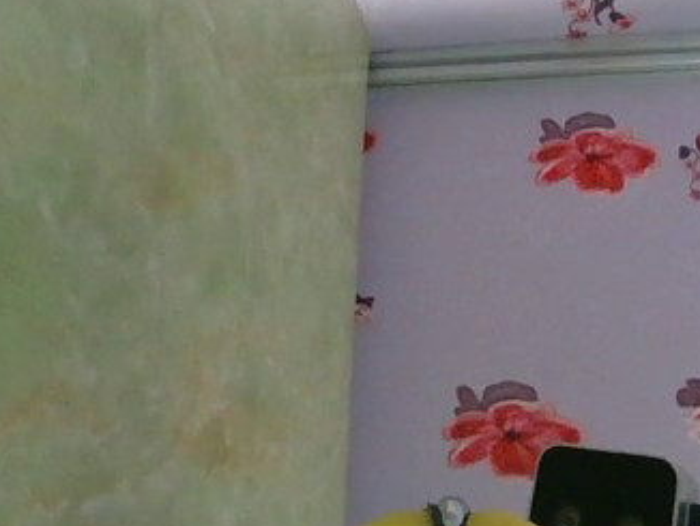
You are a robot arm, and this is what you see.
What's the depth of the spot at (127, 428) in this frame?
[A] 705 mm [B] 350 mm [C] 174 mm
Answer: [B]
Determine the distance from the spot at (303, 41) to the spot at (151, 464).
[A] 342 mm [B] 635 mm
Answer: [A]
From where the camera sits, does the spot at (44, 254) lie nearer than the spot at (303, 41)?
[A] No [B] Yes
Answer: [B]
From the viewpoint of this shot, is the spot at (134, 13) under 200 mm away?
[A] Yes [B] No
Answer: [B]
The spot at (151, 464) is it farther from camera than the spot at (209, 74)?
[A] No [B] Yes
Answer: [A]
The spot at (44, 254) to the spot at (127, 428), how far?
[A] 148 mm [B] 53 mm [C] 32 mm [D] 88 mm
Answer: [D]
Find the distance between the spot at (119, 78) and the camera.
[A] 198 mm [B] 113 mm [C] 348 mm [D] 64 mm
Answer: [C]
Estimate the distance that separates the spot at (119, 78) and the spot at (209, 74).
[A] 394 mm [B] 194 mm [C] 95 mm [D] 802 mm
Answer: [C]
